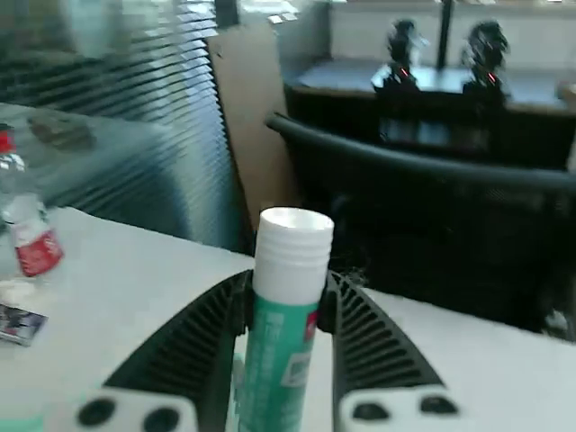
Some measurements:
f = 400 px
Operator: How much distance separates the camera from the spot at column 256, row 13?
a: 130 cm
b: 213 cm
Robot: a
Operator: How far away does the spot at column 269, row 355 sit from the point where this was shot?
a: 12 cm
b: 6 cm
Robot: a
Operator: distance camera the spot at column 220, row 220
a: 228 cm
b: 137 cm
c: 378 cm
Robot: b
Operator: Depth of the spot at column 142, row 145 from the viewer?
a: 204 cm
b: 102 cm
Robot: b
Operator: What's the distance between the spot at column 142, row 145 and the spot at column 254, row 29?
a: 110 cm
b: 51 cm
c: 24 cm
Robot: b
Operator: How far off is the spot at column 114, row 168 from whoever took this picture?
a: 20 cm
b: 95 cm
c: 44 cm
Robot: b
